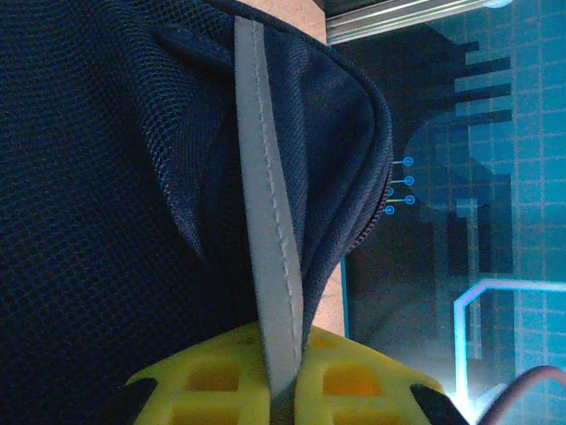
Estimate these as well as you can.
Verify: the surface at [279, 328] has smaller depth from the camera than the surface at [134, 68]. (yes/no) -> yes
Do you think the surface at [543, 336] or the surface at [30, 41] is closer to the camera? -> It looks like the surface at [30, 41] is nearer.
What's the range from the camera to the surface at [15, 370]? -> Roughly 7.9 centimetres from the viewpoint.
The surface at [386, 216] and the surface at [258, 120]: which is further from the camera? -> Farther: the surface at [386, 216]
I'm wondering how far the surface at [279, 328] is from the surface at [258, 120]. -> 4.5 centimetres
